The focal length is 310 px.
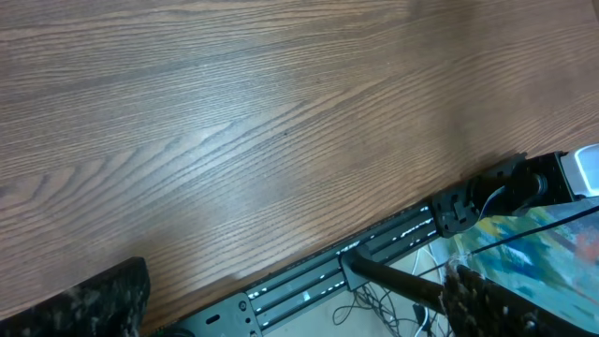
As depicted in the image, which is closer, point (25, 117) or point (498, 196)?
point (25, 117)

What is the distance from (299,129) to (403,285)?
236 millimetres

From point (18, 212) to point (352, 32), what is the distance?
1.583ft

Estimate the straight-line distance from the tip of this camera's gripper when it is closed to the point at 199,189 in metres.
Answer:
0.307

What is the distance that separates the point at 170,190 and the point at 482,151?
0.519m

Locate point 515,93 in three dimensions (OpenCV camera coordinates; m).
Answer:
(0.420, -0.149, 0.588)

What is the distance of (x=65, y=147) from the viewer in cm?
33.2

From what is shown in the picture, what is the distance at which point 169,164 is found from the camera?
14.45 inches

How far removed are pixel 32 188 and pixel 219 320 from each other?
247 mm

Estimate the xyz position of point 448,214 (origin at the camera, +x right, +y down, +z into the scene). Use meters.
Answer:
(0.228, 0.070, 0.465)

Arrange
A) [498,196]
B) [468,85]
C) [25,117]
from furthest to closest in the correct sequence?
[468,85], [498,196], [25,117]

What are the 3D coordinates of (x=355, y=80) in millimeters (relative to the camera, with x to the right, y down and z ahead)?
(84, -136, 466)

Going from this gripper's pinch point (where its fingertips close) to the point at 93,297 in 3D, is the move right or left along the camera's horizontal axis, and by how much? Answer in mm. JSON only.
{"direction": "left", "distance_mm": 47}

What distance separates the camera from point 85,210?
33.4cm

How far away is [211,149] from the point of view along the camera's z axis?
0.385 meters

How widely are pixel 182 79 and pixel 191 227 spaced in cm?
18.6

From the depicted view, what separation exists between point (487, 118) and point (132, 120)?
1.897 ft

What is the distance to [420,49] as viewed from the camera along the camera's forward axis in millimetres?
516

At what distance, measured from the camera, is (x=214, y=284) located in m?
0.372

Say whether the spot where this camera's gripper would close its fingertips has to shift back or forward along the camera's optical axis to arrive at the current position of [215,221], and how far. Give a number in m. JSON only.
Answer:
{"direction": "forward", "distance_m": 0.284}

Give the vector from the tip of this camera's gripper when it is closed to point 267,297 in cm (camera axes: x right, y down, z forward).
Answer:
(-4.0, 12.3, 27.7)

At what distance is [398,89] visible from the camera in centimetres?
49.2

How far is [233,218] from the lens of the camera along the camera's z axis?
1.269 ft

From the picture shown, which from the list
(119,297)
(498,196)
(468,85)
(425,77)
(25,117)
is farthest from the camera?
(468,85)

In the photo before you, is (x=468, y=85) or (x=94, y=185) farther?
(x=468, y=85)

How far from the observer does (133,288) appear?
86mm

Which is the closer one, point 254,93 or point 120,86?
point 120,86
